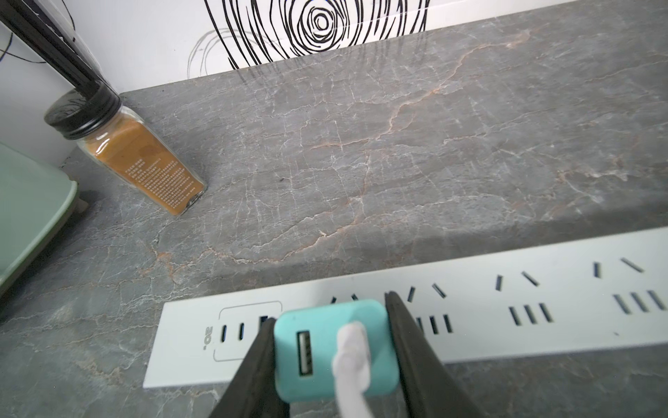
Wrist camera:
Rotate the picture so its left edge becomes the top. Is the power strip at column 506, row 307 now above or below the teal charger at column 318, row 384?
Answer: below
If this photo were mirrored by mistake, on which side of the power strip at column 506, row 307 would the teal charger at column 318, row 384 appear, left or right?
Answer: right
